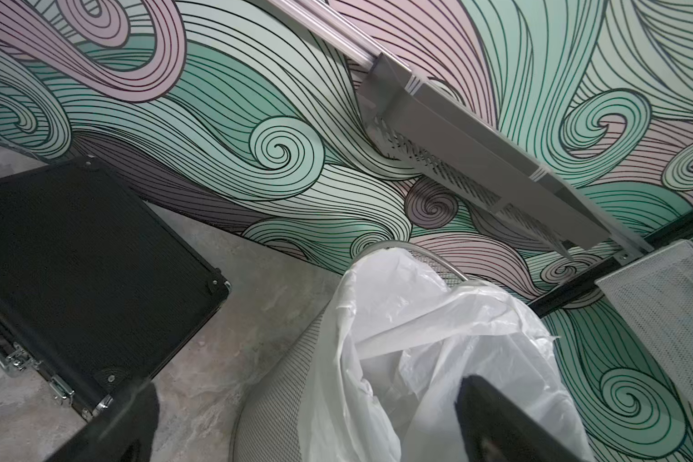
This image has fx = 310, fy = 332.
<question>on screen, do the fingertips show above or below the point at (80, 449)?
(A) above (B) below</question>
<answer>(A)</answer>
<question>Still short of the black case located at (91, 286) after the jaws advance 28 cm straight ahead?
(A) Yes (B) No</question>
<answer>(B)</answer>
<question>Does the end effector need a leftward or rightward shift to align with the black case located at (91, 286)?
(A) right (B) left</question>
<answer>(B)</answer>
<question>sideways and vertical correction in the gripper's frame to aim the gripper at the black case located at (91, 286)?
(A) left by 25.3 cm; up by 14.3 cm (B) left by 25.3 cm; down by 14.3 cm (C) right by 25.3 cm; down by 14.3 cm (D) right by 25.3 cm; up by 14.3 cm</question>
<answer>(B)</answer>
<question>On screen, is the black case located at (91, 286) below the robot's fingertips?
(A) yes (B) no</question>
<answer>(B)</answer>
